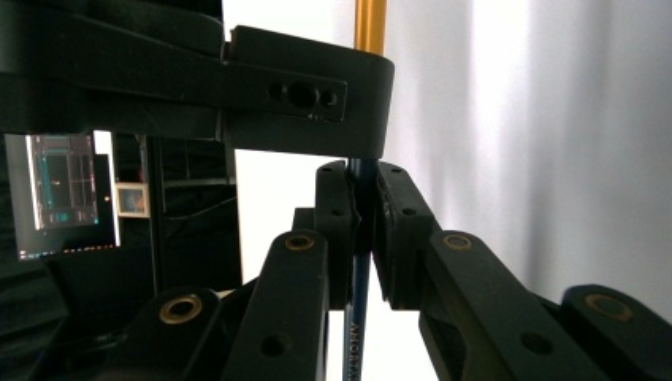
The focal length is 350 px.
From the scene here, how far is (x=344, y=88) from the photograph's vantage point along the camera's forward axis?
72 mm

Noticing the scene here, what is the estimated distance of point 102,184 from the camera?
141.9 cm

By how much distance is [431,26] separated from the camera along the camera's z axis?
0.449 ft

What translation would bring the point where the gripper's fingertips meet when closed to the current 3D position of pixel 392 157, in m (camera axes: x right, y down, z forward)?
(0.017, -0.018, 0.053)

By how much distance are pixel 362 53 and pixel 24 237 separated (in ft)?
5.791

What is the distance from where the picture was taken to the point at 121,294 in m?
1.507

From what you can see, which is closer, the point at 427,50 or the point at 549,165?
the point at 549,165

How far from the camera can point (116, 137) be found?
4.729ft

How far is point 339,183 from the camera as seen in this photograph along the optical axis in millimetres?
91

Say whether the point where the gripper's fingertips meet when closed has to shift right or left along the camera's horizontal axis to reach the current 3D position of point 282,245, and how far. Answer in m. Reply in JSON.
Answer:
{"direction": "left", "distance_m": 0.020}

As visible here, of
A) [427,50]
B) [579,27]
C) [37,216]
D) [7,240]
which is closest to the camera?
[579,27]

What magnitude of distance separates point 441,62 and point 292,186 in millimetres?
172

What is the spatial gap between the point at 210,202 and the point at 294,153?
1.710 meters

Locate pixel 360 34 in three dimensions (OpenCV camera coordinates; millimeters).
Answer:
(6, -37, 81)

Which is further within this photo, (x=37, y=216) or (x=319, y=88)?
(x=37, y=216)

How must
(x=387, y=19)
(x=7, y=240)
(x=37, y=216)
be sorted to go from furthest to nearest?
(x=7, y=240)
(x=37, y=216)
(x=387, y=19)

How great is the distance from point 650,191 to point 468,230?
2.20 inches

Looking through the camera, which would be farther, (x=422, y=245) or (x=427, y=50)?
(x=427, y=50)

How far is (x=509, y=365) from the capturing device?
0.042m

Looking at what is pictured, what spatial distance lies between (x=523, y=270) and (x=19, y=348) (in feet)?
6.830

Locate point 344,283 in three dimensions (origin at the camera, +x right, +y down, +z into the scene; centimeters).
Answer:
(0.2, 2.1, 7.8)

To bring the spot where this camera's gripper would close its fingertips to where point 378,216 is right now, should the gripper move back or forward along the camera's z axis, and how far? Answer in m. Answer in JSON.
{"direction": "back", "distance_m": 0.023}

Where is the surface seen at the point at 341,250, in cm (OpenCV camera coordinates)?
(0.1, 1.3, 7.6)

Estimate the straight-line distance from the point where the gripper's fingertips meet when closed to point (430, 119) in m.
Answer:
0.052

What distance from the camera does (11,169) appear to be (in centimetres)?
128.5

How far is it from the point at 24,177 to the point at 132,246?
46.4 centimetres

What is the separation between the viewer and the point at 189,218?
5.422ft
